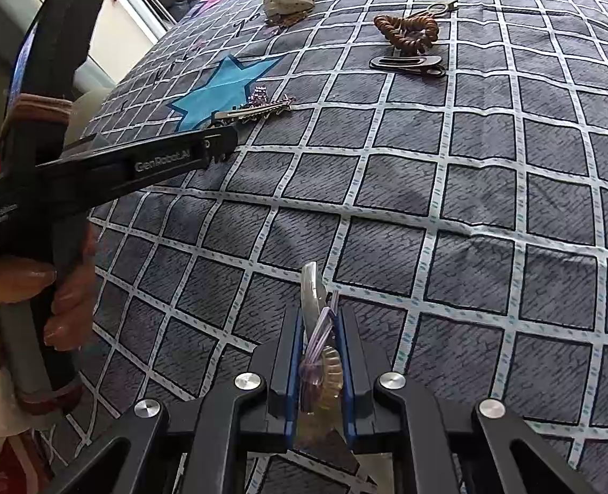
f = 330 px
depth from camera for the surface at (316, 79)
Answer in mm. Approx. 221mm.
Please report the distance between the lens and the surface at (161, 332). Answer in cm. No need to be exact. Approx. 17cm.
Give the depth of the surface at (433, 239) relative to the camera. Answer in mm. Approx. 138mm.
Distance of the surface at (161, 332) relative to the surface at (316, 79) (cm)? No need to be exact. Approx. 20cm.
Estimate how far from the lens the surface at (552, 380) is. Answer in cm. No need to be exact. Approx. 9cm.
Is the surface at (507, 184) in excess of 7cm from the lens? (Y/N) Y.
